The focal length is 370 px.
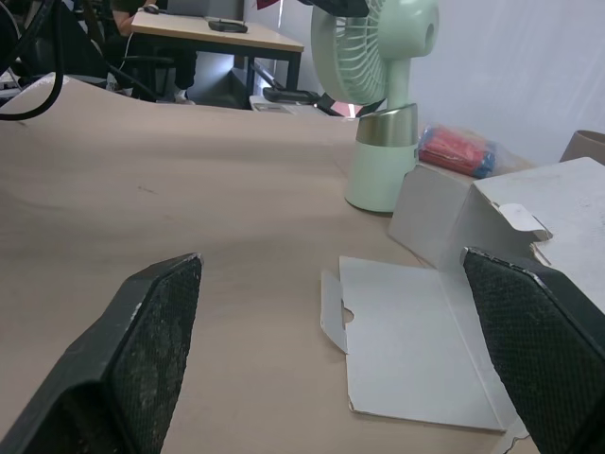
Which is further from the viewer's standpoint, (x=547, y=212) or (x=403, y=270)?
(x=403, y=270)

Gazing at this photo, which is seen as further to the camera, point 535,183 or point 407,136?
point 407,136

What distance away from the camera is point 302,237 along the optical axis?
337 mm

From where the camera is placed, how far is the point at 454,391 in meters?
0.216

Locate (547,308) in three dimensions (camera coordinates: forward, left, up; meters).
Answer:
(0.068, -0.045, -0.014)

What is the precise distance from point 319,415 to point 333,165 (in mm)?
363

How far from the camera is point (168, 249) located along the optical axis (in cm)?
28.9

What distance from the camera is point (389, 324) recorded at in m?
0.256

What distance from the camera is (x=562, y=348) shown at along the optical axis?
64mm

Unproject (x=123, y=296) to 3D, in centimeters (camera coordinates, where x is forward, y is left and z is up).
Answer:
(7.2, 3.5, -1.3)

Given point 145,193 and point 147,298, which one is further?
point 145,193

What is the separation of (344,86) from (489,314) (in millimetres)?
280

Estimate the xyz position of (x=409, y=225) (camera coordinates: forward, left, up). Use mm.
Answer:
(339, -98, 4)

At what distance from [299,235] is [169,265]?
25.4 centimetres

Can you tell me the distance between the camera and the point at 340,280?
29.0cm

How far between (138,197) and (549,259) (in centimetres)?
32.7

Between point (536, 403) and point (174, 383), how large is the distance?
0.073 m

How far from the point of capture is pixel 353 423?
191 mm

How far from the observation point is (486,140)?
2.002ft

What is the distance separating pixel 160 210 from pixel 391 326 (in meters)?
0.223

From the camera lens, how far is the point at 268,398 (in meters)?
0.196

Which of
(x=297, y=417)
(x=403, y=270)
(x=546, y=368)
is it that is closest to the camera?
(x=546, y=368)

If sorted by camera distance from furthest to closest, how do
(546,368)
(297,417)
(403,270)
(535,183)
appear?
(403,270)
(535,183)
(297,417)
(546,368)
